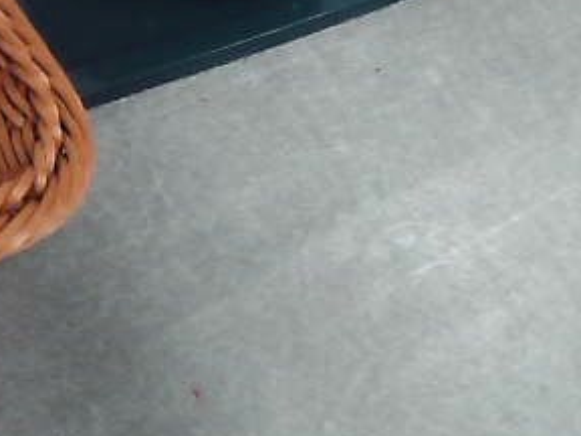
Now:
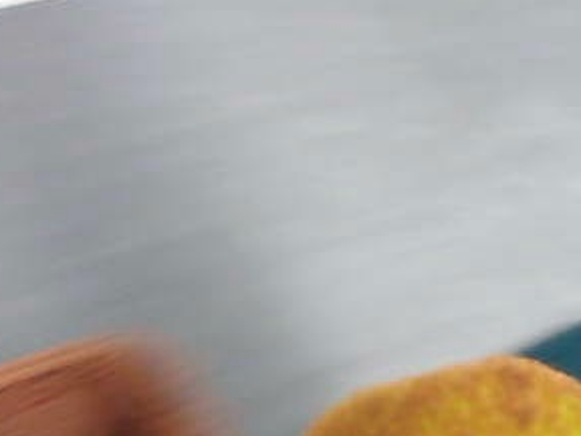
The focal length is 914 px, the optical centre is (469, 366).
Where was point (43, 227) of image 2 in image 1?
out of view
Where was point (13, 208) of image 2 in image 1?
out of view
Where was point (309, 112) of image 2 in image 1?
out of view
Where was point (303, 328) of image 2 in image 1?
out of view
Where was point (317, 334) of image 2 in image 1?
out of view
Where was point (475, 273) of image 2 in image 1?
out of view
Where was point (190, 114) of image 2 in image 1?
out of view
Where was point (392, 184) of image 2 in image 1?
out of view
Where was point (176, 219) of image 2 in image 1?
out of view
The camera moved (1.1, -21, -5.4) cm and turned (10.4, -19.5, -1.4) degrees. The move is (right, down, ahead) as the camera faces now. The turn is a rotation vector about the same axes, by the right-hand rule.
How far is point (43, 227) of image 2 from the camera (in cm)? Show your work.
Match in image 1: out of view, so can't triangulate
Depth ≈ 51.7 cm
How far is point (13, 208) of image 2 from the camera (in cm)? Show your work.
Match in image 1: out of view, so can't triangulate
Depth ≈ 51.9 cm
